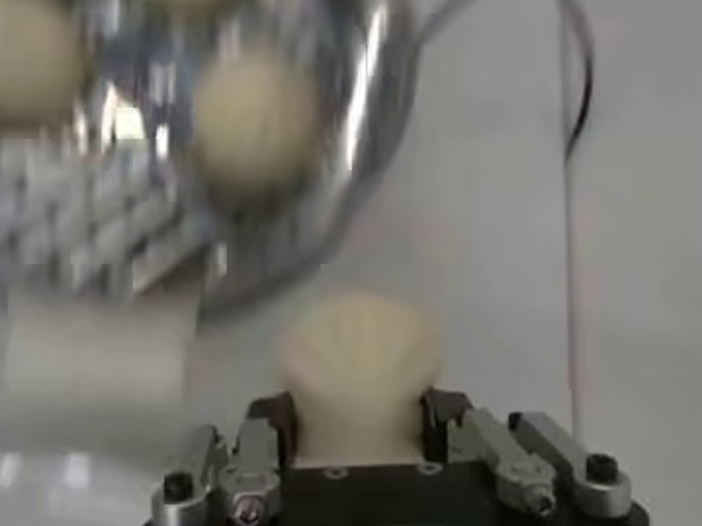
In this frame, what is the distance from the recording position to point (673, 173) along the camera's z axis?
60.0 centimetres

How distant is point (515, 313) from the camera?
1.922ft

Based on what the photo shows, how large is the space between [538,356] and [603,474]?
0.444m

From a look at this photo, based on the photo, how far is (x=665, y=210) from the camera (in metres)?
0.587

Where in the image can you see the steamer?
[106,87]

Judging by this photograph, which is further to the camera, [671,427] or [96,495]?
[671,427]

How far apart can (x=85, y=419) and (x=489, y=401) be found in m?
0.327

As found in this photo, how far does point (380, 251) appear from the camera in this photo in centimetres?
56.1

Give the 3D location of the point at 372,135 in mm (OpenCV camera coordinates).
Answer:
(11, -66, 337)

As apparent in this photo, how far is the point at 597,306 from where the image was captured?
22.53 inches

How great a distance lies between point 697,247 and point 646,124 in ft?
0.403

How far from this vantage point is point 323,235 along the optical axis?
328mm

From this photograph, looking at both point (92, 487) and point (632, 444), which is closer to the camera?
point (92, 487)

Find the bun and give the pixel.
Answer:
[360,358]

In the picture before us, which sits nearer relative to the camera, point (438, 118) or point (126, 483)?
point (126, 483)

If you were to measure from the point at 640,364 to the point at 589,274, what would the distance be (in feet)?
0.288

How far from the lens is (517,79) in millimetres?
629

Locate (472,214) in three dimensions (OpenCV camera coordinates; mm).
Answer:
(110, -45, 594)

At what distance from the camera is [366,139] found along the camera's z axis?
336 millimetres
